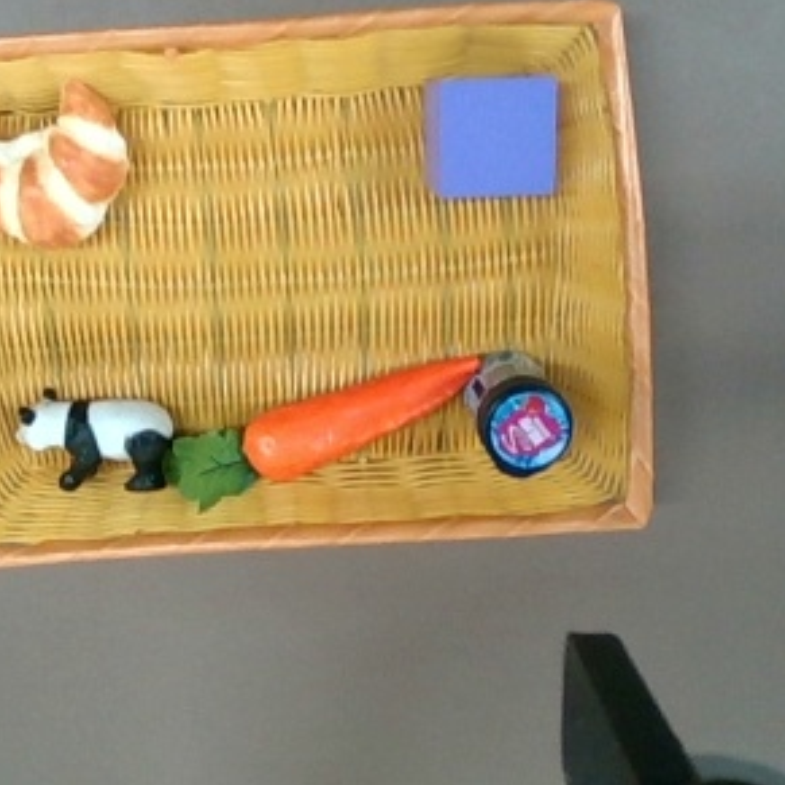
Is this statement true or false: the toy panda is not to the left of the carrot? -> False.
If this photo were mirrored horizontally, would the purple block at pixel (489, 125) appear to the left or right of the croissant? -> Left.
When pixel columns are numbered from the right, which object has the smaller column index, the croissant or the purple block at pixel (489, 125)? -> The purple block.
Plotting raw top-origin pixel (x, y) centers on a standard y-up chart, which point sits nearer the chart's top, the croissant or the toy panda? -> The toy panda.
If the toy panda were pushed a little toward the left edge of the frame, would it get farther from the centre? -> Yes.
